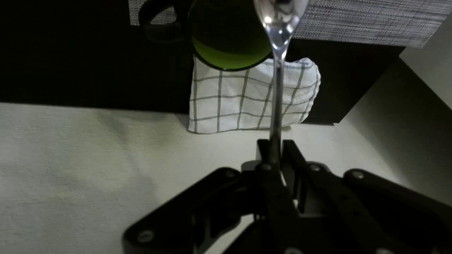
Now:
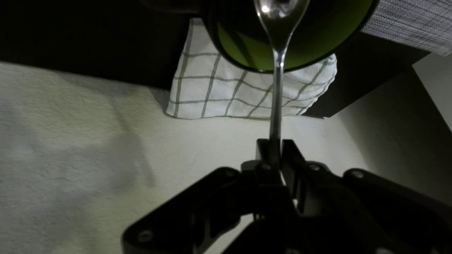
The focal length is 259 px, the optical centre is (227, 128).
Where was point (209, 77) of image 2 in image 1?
[217, 96]
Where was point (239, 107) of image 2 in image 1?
[247, 119]
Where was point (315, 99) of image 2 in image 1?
[311, 103]
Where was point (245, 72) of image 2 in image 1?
[244, 87]
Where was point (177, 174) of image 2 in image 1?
[200, 174]
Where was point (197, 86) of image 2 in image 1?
[209, 104]
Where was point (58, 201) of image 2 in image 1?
[111, 194]
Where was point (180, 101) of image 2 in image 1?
[197, 119]
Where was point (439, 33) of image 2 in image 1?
[403, 29]
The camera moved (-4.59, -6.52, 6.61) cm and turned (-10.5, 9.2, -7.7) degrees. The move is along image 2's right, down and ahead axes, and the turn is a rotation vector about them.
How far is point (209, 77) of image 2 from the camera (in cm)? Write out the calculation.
Match in image 1: (217, 96)
Lens distortion: small
With the camera's turn undone = (217, 96) rotated by (10.5, -9.2, 7.7) degrees = (181, 41)
Shift in y = 41 − 77 = -36 px
Pixels from centre = 41 − 128 = -87 px
Depth = (focal length × move down − pixels from centre × move ahead) / shift = (259 × (-6.52) − (-87) × 6.61) / (-36) = (-1688.68 − (-575.07)) / (-36) = -1113.61 / (-36) = 30.9 cm
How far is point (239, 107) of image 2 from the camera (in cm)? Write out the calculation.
Match in image 1: (247, 119)
Lens distortion: small
With the camera's turn undone = (247, 119) rotated by (10.5, -9.2, 7.7) degrees = (210, 71)
Shift in y = 71 − 107 = -36 px
Pixels from centre = 71 − 128 = -57 px
Depth = (focal length × move down − pixels from centre × move ahead) / shift = (259 × (-6.52) − (-57) × 6.61) / (-36) = (-1688.68 − (-376.77)) / (-36) = -1311.91 / (-36) = 36.4 cm
